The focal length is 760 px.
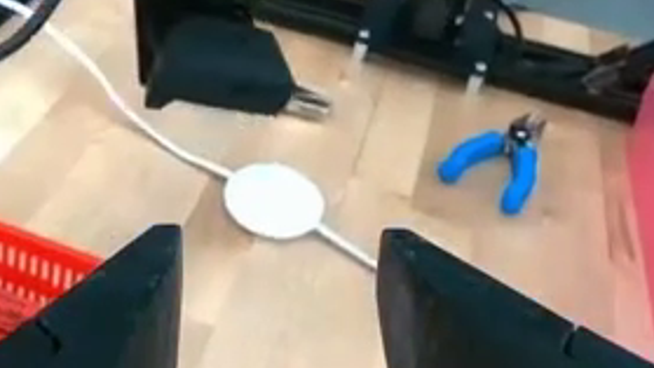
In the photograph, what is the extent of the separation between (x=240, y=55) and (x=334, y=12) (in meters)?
0.414

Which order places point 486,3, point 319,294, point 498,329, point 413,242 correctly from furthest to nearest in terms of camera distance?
point 486,3
point 319,294
point 413,242
point 498,329

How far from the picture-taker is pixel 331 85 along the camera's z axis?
0.687 metres

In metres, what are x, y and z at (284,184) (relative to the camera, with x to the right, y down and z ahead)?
(-0.033, 0.000, 0.559)

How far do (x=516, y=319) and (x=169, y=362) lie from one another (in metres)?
0.041

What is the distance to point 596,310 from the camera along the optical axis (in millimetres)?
545

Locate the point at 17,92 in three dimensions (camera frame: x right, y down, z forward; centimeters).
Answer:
(-25.0, -7.3, 58.2)

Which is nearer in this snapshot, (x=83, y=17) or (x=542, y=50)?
(x=83, y=17)

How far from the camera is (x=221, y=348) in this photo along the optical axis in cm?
44.8

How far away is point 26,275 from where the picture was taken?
0.410 metres

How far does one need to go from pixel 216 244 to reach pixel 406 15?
332 mm

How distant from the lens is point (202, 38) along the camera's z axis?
1.195ft

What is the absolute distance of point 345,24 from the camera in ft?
2.460

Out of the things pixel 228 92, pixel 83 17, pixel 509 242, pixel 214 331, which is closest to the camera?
pixel 228 92

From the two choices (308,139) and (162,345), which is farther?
(308,139)

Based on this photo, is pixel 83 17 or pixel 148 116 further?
pixel 83 17

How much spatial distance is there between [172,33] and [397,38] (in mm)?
396

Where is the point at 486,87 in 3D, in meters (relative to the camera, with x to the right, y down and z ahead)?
(0.146, -0.091, 0.738)

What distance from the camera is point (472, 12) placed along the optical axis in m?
0.759

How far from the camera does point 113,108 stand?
0.594 metres

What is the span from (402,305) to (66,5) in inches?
26.81

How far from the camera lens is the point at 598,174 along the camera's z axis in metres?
0.667

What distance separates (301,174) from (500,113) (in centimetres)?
23.1
